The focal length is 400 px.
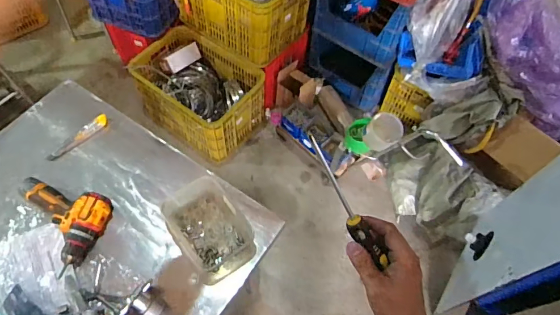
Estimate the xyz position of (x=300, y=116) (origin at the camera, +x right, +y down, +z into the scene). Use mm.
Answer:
(95, -193, 1870)

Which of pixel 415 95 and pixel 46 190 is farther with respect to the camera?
pixel 415 95

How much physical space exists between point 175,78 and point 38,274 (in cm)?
114.3

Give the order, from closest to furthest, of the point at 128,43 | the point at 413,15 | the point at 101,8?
the point at 413,15 → the point at 101,8 → the point at 128,43

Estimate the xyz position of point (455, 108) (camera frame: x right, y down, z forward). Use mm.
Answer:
(716, -202, 1648)

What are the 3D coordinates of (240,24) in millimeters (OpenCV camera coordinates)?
(-162, -544, 1636)

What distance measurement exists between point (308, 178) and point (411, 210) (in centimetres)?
46.1

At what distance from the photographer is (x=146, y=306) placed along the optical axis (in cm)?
79.5

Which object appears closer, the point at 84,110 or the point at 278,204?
the point at 84,110

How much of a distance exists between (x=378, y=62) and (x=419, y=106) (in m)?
0.266

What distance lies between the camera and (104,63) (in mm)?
2147

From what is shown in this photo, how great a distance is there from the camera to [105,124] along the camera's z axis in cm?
106.2

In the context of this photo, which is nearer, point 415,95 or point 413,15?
point 413,15

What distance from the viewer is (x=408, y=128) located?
6.229ft

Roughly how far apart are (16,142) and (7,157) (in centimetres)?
4.6

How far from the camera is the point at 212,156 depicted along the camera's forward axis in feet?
5.950

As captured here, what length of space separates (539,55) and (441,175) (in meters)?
0.580

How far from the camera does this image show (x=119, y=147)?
3.422ft

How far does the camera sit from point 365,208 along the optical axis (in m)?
1.828

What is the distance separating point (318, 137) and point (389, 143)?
0.462m

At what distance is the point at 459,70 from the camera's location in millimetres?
1593

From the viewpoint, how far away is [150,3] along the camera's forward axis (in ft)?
5.542

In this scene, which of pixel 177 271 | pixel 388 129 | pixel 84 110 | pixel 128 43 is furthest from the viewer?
pixel 128 43
